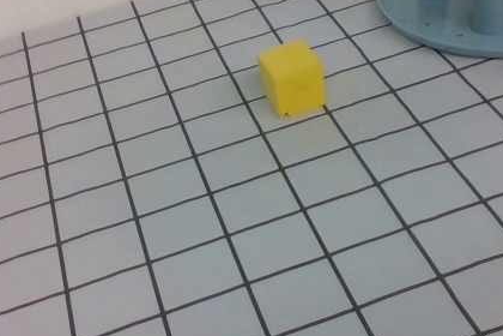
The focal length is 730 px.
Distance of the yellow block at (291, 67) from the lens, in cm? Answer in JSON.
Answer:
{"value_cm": 47.7}
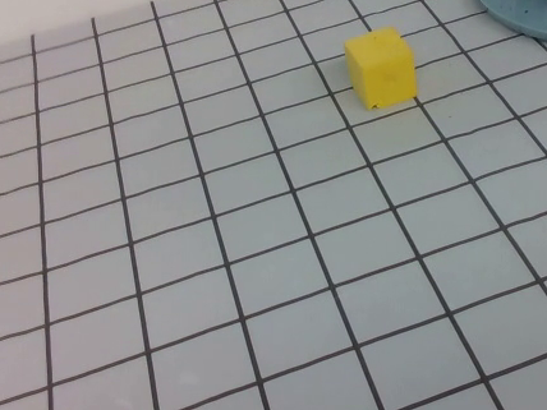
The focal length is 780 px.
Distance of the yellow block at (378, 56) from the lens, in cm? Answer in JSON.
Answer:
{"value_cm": 47.6}
